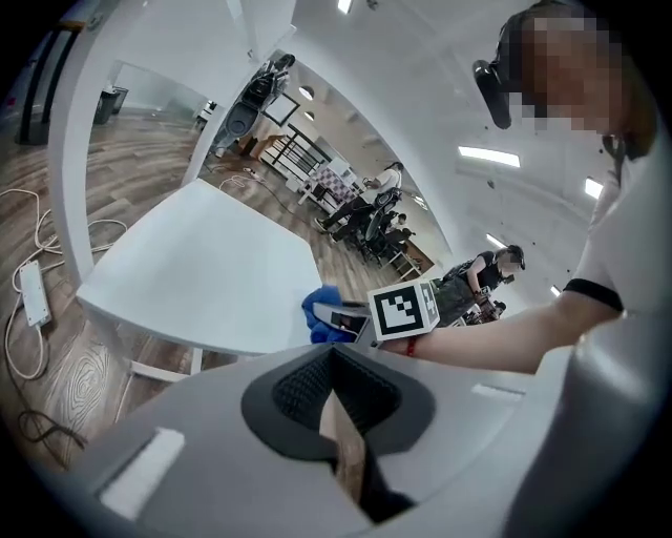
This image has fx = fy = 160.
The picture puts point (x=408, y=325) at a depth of 0.6 feet.
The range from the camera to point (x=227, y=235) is 0.9 feet.
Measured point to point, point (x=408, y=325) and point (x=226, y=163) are 7.8 feet apart.
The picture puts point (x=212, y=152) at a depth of 4.8 feet.
